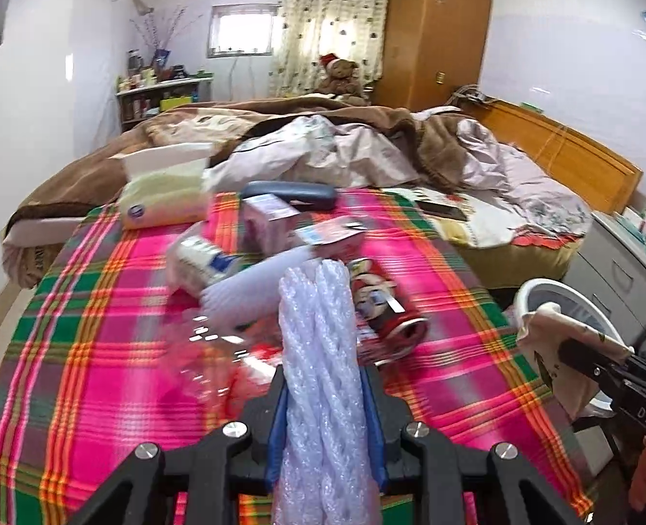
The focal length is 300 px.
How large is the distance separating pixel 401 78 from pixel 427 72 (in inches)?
8.92

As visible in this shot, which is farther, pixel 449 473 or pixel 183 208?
pixel 183 208

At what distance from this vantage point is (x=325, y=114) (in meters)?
0.861

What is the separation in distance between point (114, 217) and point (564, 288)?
0.728m

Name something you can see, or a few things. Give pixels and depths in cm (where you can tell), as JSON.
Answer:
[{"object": "dark case", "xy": [288, 193], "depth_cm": 43.1}, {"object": "white cabinet", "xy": [635, 263]}, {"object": "tissue pack", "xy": [164, 195], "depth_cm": 35.4}, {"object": "white foam net sleeve", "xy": [322, 351]}, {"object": "plaid table", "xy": [87, 351], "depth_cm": 20.1}]

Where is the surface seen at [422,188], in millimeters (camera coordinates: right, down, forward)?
(320, -245, 918)

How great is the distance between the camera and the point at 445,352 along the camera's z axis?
0.253 meters

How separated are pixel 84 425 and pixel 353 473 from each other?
0.705 ft

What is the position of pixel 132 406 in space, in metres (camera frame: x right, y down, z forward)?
(-0.147, 0.104, 0.174)

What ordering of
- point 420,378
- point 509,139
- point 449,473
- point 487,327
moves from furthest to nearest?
point 509,139, point 487,327, point 420,378, point 449,473

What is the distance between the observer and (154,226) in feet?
1.212

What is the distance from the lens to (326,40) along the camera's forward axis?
204.6 cm

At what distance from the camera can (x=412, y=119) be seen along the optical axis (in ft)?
2.787

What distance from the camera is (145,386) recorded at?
19.0 centimetres

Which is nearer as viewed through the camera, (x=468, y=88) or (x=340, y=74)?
(x=468, y=88)

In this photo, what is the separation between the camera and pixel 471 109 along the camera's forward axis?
1.682 meters

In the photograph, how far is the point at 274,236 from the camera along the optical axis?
0.318m

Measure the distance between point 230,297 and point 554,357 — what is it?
0.248m
